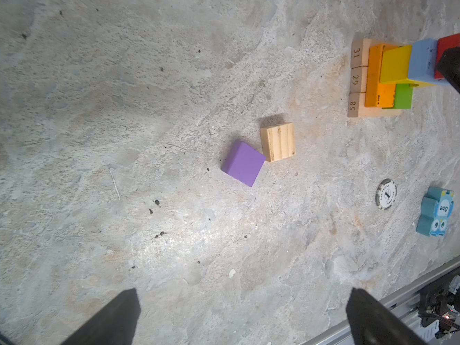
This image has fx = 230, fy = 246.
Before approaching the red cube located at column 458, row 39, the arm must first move seventeen centimetres right and nine centimetres up.
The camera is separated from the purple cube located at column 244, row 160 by twenty centimetres.
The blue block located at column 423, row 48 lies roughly twenty-four centimetres from the fingertips.
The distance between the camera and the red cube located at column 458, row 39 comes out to eighteen centimetres.
